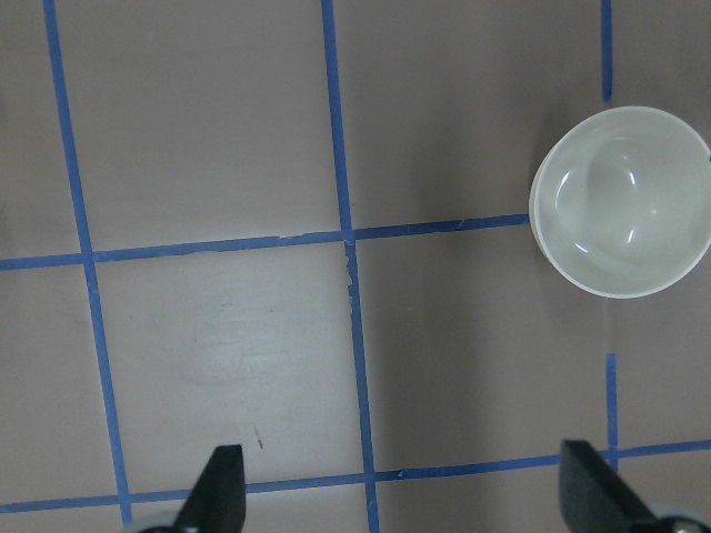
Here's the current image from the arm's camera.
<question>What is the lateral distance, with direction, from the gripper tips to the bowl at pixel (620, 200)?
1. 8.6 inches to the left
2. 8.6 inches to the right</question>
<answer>2</answer>
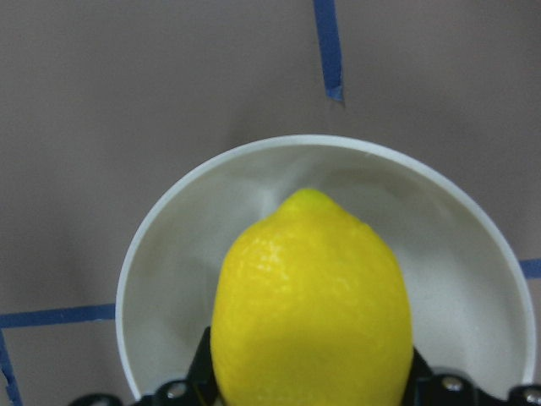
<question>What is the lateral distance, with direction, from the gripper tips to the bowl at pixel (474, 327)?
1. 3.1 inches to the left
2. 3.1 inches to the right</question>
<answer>2</answer>
